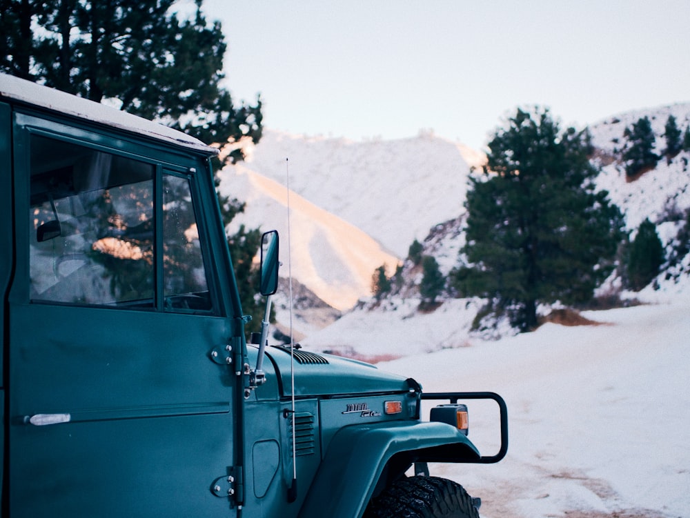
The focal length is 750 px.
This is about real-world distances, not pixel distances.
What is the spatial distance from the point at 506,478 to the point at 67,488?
20.8ft

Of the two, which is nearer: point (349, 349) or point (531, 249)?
point (531, 249)

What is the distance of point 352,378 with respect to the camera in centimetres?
393

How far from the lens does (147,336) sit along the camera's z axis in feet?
8.76

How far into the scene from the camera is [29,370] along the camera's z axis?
2.31m

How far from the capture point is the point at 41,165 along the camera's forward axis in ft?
8.38

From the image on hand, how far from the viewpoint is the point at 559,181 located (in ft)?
92.9

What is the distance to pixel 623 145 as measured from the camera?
50.6 meters

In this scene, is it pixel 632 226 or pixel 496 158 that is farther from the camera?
pixel 632 226

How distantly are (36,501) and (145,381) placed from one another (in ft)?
1.74

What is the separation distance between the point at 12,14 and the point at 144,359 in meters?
12.5

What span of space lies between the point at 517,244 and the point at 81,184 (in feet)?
87.8

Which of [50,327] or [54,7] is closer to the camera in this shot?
[50,327]

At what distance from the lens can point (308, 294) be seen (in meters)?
70.2

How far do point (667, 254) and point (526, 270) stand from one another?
1026 centimetres

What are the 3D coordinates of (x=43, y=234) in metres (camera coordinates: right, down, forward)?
(-1.03, -0.08, 2.56)

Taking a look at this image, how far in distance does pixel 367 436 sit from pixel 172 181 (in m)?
1.50

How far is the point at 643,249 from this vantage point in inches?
1358

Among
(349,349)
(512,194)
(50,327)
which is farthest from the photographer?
(349,349)

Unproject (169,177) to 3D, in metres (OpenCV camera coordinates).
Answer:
(-0.67, -0.31, 2.89)

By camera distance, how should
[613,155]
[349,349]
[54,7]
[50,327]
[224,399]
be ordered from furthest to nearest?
1. [613,155]
2. [349,349]
3. [54,7]
4. [224,399]
5. [50,327]

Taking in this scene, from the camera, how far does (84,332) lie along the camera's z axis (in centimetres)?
248

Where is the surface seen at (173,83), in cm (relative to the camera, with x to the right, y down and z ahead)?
(-340, -348, 1491)
